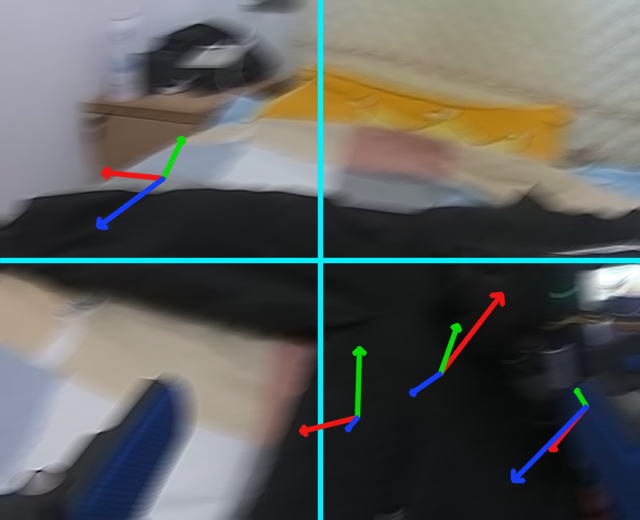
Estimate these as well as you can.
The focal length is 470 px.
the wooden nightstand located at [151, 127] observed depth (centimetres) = 103.7
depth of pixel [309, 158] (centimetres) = 77.5
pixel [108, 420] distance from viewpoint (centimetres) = 33.1
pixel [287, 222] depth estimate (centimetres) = 48.9
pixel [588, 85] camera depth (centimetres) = 89.1
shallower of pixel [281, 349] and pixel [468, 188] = pixel [281, 349]
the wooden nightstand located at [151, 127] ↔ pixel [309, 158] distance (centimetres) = 49.3
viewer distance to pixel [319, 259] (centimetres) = 45.9
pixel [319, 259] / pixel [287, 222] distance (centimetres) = 6.0
